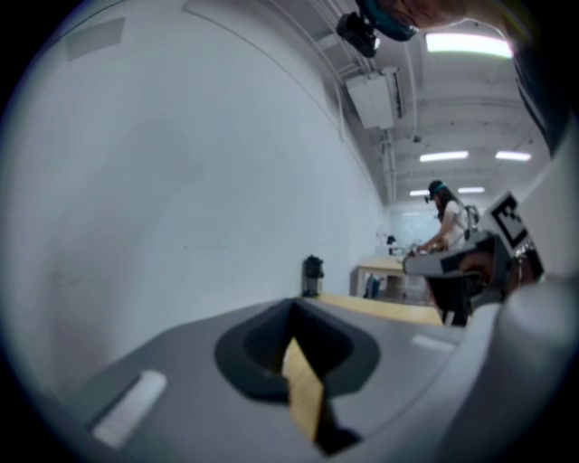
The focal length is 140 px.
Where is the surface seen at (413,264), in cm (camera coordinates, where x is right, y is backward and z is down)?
(16.5, -14.3, 4.4)

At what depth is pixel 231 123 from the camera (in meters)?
0.37

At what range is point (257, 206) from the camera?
46.6 centimetres

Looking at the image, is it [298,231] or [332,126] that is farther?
[332,126]

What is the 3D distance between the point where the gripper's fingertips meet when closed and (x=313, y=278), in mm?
546

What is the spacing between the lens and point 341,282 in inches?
42.10

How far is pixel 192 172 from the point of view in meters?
0.30

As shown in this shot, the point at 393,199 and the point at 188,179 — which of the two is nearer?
the point at 188,179

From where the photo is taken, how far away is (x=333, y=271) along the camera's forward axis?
937 mm

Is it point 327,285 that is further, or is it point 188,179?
point 327,285

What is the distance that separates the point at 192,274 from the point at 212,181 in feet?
0.85

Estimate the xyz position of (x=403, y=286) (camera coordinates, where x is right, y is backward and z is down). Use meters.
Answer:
(2.358, -2.264, 1.151)

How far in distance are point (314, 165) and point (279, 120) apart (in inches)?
13.00

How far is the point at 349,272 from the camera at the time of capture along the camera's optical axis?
4.056 ft

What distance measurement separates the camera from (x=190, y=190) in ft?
0.99

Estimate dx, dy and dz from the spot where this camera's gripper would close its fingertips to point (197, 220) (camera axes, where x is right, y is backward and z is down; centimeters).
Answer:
(-25.1, -20.7, -8.3)

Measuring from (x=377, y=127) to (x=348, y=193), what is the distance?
2.09m

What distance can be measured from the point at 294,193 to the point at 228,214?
34.0 cm

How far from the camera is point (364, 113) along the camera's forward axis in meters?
1.44

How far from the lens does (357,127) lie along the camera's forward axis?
2.07 m

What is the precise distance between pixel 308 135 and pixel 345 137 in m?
0.95

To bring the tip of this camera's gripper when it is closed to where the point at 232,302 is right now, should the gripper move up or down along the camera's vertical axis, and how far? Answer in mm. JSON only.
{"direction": "down", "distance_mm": 169}

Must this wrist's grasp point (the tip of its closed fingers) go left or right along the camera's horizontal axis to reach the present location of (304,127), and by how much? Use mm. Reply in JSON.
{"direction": "right", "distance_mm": 78}

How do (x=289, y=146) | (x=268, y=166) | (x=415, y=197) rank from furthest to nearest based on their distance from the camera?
(x=415, y=197), (x=289, y=146), (x=268, y=166)

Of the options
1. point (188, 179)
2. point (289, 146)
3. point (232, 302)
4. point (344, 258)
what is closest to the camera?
point (188, 179)

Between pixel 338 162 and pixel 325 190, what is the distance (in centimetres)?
47.1

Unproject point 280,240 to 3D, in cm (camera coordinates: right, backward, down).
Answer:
(-3.8, -54.9, 3.9)
